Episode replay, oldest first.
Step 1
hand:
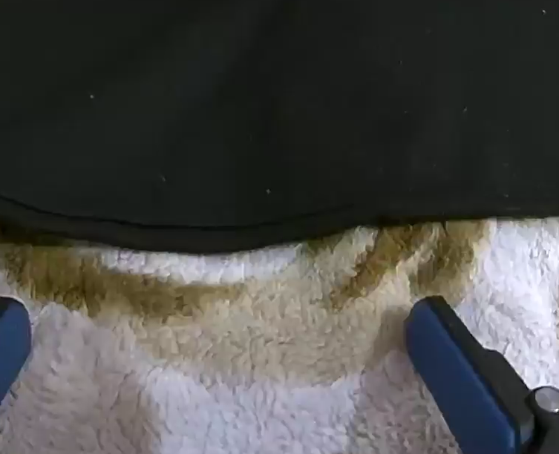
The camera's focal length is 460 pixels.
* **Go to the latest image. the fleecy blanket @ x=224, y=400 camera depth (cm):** 10
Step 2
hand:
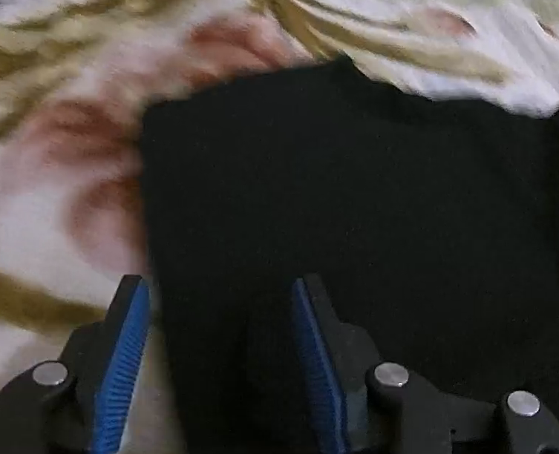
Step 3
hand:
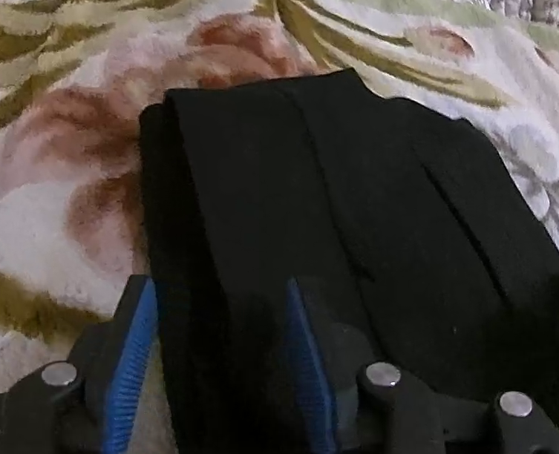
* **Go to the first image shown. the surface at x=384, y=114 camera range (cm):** 15
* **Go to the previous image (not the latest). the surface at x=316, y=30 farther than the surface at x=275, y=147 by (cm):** 15
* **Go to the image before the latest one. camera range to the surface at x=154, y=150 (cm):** 19
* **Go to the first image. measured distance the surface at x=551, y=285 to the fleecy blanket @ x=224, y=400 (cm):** 10
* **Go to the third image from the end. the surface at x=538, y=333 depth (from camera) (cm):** 11
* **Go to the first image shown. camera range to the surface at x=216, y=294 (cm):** 12
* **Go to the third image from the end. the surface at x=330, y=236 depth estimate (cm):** 13
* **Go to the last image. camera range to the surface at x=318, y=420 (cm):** 8
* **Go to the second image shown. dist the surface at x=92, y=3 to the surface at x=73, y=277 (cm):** 22
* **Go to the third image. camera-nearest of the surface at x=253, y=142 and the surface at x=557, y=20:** surface at x=253, y=142
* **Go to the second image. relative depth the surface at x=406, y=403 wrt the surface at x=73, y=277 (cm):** -8
